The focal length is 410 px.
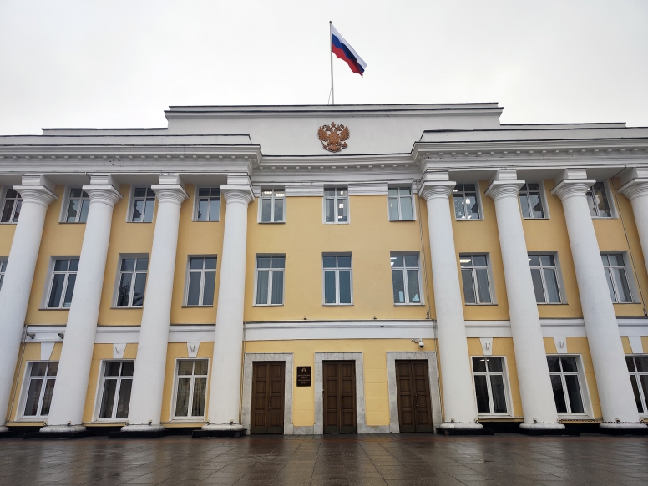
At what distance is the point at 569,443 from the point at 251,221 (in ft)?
44.2

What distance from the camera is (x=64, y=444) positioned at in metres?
12.6

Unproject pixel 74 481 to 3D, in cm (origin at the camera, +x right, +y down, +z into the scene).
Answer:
(-441, 422, 719)

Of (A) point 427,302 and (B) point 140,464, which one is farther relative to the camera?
(A) point 427,302

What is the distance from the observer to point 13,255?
16186 millimetres

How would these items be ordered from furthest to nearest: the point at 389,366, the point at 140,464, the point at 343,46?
1. the point at 343,46
2. the point at 389,366
3. the point at 140,464

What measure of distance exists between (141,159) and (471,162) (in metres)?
13.8

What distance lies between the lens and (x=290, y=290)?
16558mm

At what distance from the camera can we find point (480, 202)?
694 inches

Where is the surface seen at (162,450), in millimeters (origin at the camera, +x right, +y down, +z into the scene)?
(-4409, 5661, 11094)

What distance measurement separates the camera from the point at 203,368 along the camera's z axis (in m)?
15.8

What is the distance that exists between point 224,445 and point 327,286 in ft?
23.2

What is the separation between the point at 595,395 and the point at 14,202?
25.0m

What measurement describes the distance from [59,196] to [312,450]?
601 inches

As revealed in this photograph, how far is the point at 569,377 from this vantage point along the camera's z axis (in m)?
15.5

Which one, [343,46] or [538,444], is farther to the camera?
[343,46]

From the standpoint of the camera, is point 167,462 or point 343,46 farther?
point 343,46

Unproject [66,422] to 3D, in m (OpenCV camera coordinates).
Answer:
(-9.00, 6.26, 14.20)

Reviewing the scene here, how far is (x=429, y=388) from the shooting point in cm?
1534

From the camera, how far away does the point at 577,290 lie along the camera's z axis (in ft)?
53.5

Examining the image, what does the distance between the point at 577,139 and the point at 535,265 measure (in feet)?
18.3

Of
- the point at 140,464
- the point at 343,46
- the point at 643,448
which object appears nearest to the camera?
the point at 140,464

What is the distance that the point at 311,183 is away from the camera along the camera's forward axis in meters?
18.1
